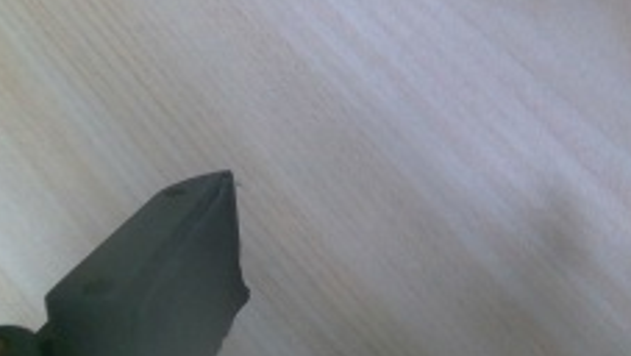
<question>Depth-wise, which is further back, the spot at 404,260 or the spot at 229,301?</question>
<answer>The spot at 404,260.</answer>
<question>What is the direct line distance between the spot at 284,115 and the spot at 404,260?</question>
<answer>About 1.7 inches.</answer>
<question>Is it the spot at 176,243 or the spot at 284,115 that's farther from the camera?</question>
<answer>The spot at 284,115.</answer>
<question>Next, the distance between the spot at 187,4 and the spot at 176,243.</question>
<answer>About 3.2 inches.</answer>
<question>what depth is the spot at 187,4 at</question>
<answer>About 5.7 inches.</answer>
